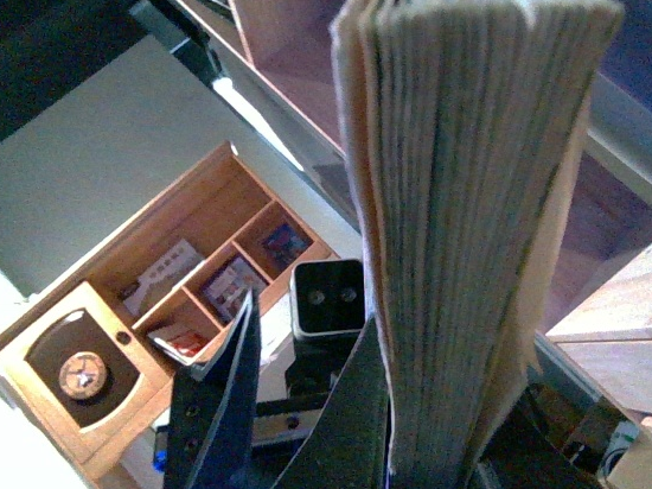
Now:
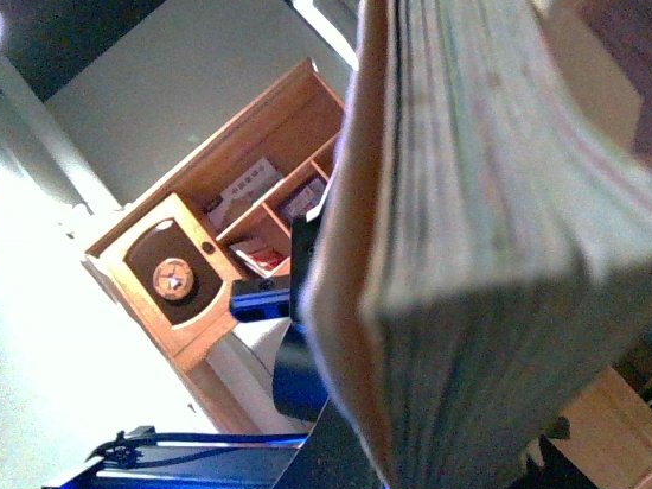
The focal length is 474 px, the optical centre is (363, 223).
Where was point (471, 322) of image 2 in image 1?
on the gripper
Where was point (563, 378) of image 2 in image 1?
on the gripper
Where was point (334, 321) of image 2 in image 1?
moved
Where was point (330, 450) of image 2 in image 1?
on the gripper
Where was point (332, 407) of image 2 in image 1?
on the gripper
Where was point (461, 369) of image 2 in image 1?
on the gripper
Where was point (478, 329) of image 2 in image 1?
on the gripper
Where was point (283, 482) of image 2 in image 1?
on the gripper
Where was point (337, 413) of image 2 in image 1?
on the gripper
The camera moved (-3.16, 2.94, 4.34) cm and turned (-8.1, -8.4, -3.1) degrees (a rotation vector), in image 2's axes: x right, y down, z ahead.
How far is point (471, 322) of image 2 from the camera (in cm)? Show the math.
Same point in image 1: it moves with the camera, so can't triangulate
Depth ≈ 6.4 cm
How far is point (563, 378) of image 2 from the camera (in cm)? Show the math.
Same point in image 1: it moves with the camera, so can't triangulate
Depth ≈ 6.8 cm
